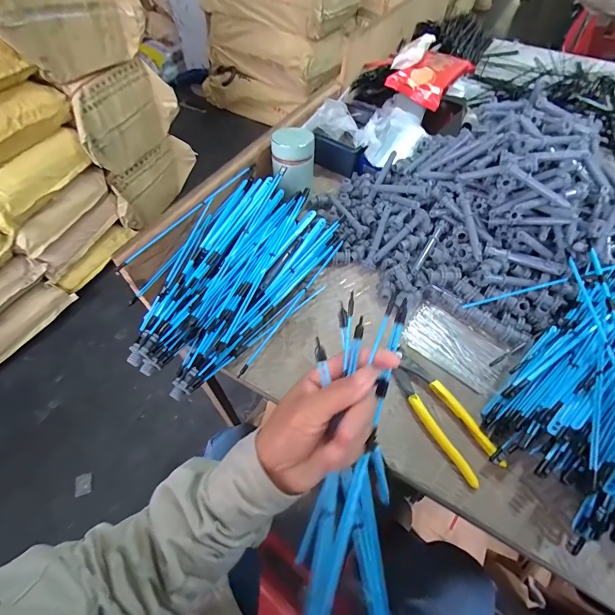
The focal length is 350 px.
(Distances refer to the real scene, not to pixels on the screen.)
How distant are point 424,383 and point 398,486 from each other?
542 mm

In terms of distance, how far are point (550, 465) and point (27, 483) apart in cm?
140.4

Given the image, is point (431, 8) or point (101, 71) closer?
point (431, 8)

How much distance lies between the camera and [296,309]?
0.472m

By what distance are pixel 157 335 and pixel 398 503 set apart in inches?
29.24

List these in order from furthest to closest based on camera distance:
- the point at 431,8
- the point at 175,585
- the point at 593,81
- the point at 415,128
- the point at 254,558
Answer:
1. the point at 431,8
2. the point at 593,81
3. the point at 415,128
4. the point at 254,558
5. the point at 175,585

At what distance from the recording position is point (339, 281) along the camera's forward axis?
0.511 m

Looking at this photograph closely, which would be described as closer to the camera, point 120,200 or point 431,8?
point 431,8

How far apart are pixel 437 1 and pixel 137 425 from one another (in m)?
1.531

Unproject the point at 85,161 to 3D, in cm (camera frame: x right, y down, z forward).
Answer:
(-78.6, -51.6, 122.8)

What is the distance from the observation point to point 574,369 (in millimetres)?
378

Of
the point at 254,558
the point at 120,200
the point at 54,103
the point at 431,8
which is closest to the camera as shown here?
the point at 254,558

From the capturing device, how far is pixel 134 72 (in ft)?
4.034

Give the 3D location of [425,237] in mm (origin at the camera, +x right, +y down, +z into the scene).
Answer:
(171, -101, 503)

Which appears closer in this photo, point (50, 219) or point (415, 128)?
point (415, 128)

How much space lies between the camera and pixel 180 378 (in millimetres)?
385

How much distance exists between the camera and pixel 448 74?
2.216ft

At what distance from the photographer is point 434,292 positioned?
1.556 feet

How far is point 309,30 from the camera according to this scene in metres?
1.648

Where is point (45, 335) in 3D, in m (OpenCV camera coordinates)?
(-0.950, 0.102, 1.259)

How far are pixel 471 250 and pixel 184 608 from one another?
0.491 meters

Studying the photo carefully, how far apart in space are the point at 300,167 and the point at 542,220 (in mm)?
348

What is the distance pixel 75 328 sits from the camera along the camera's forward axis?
1.290 metres
